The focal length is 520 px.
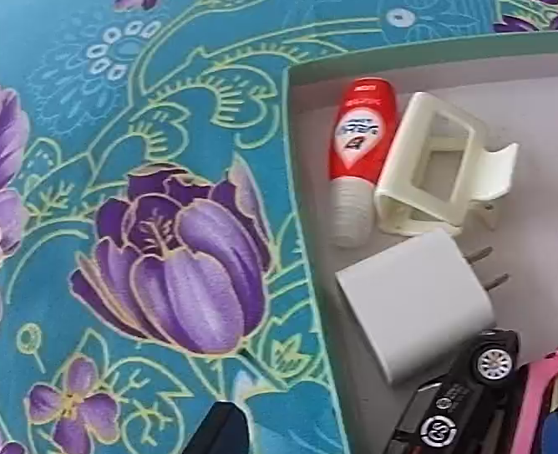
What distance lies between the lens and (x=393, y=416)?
16.7cm

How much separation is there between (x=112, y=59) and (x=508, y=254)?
22.8 cm

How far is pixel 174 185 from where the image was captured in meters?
0.232

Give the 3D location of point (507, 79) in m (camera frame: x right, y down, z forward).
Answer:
(0.109, -0.075, 0.227)

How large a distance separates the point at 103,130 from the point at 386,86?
0.140 m

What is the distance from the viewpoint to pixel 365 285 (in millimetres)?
166

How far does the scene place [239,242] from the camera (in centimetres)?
21.3

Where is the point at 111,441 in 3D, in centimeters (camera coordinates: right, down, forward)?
(-6.9, 8.0, 18.1)

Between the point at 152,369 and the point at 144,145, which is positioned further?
the point at 144,145

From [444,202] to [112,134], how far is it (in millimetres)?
165

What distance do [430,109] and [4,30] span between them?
29.7 cm

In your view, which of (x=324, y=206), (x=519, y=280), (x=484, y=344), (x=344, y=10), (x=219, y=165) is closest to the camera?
(x=484, y=344)

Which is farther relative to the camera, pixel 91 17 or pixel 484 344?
pixel 91 17

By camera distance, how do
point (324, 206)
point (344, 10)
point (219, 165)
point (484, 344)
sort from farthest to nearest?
point (344, 10) > point (219, 165) > point (324, 206) > point (484, 344)

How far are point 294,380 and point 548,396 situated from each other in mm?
90

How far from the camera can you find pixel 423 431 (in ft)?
0.464

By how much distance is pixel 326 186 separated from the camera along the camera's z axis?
8.38 inches

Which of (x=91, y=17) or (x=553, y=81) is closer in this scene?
(x=553, y=81)

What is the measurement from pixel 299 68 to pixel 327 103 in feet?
0.075

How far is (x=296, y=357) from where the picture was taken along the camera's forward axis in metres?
0.187

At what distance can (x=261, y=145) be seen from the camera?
234mm

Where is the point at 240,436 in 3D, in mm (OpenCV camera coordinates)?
(-10, 45, 105)

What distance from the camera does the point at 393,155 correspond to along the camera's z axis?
0.602ft
